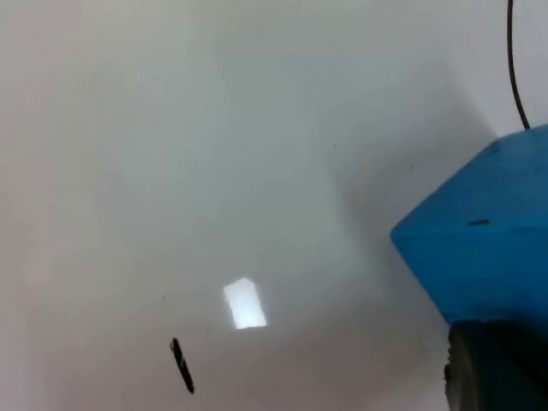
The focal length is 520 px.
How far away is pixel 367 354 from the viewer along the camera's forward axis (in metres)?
0.136

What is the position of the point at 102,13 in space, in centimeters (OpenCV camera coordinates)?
(-4.0, -4.6, 12.0)

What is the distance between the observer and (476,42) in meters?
0.160

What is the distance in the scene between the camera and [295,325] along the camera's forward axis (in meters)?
0.129

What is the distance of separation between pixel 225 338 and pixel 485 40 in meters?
0.118

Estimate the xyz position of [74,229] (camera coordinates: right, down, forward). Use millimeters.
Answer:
(-43, 3, 113)

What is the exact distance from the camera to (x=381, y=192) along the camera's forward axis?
14.3 cm

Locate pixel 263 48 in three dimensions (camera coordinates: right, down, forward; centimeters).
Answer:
(-0.4, -4.2, 13.4)

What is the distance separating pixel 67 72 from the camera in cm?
11.6

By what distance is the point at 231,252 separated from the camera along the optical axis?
12.5 centimetres

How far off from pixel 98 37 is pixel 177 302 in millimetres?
63

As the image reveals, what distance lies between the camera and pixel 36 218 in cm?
11.1

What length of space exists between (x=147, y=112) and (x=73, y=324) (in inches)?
1.95

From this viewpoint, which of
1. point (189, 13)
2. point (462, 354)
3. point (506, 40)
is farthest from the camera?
point (506, 40)

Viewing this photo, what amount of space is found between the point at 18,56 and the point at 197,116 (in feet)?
0.130

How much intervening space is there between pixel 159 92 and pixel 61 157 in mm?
27

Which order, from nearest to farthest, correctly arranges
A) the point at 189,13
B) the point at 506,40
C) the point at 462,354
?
the point at 462,354
the point at 189,13
the point at 506,40

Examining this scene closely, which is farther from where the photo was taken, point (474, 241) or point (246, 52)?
point (246, 52)

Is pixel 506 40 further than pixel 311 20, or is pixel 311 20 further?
pixel 506 40

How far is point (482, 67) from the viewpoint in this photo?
0.160 meters

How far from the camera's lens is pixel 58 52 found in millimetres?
116

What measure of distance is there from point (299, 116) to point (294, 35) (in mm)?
21
